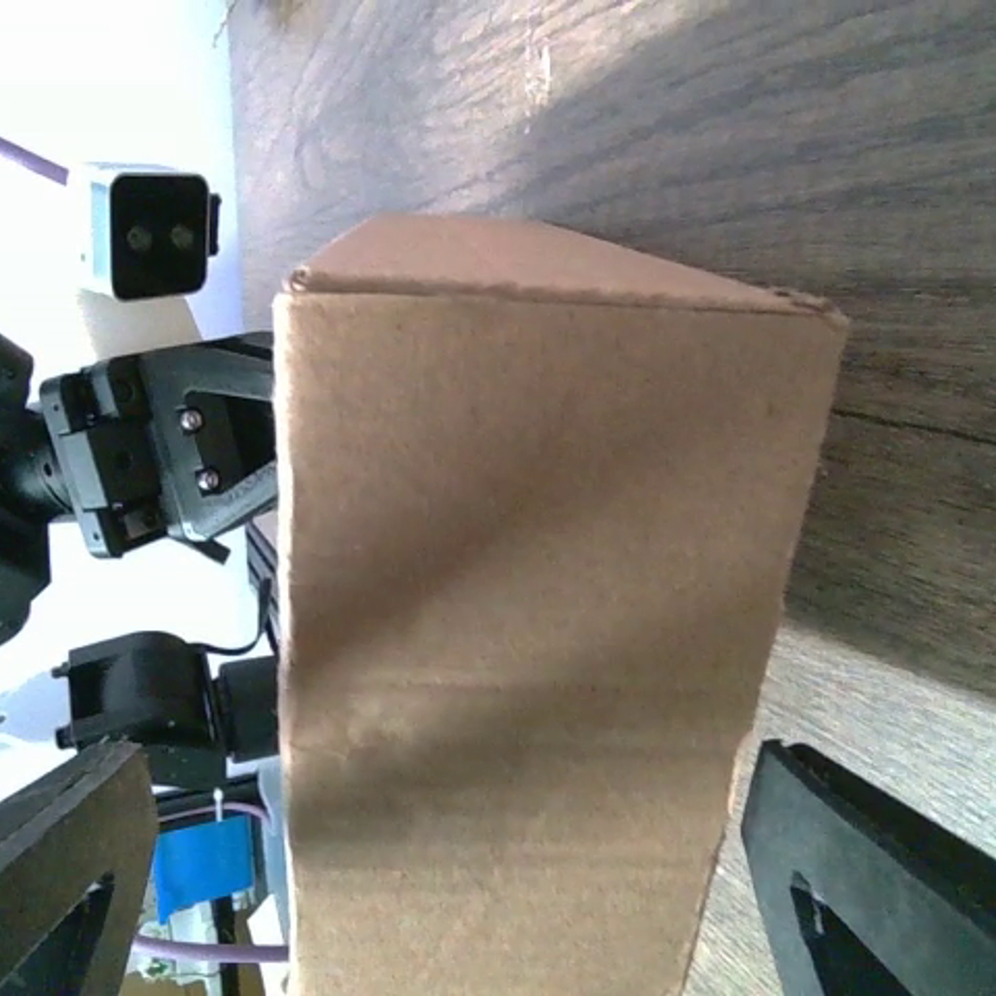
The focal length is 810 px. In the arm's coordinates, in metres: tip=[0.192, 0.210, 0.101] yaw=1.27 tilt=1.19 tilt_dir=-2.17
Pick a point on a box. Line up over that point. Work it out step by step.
Box: pixel (550, 430)
Where the gripper would land: (976, 675)
Gap right in the image ≈ 0.020 m, ignoring height (the point only appears left of the landing spot because of the viewpoint)
Gap up in the image ≈ 0.044 m
Image right, in the arm's axes = (cos(yaw), sin(yaw)) = (cos(1.27), sin(1.27)) = (0.296, 0.955)
Image up, in the arm's axes = (-sin(yaw), cos(yaw)) = (-0.955, 0.296)
Move = gap right · image right + gap up · image up = 0.020 · (0.296, 0.955) + 0.044 · (-0.955, 0.296) = (-0.036, 0.032) m
Goal = tip + move = (0.192, 0.210) + (-0.036, 0.032) = (0.156, 0.242) m
Length of the move = √((-0.036)² + 0.032²) = 0.048 m
Already lined up (within 0.02 m)? 0.048 ≥ 0.02, so no
